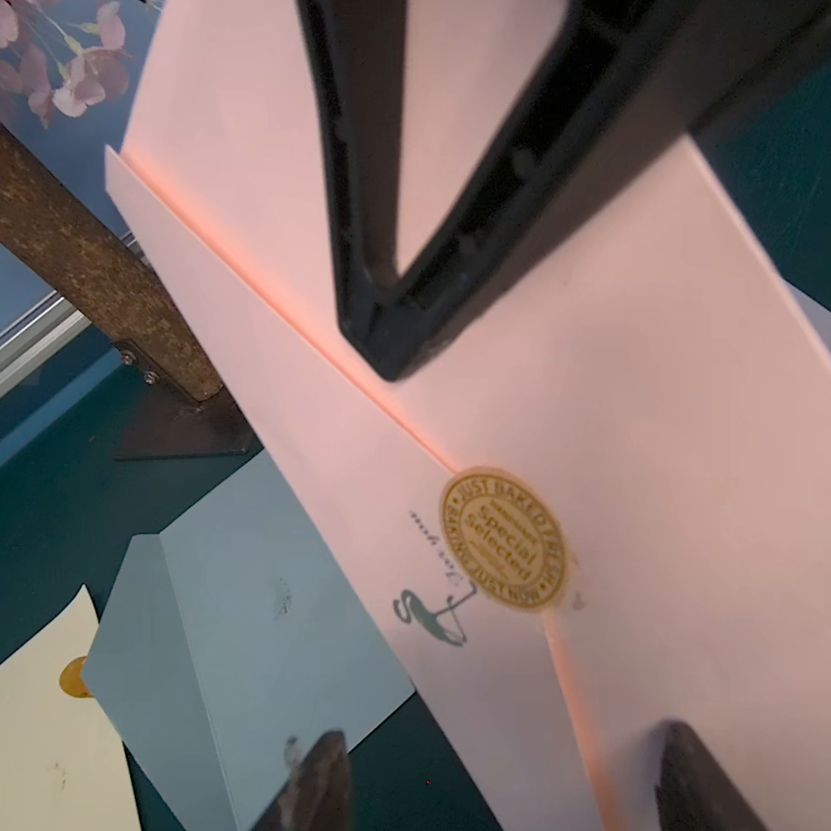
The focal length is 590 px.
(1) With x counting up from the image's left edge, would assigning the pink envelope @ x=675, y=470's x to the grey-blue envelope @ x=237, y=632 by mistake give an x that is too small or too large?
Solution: too large
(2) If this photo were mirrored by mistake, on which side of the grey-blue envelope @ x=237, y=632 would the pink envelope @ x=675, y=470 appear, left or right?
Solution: left
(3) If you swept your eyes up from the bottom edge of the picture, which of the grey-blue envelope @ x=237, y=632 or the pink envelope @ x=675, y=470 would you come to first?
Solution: the grey-blue envelope
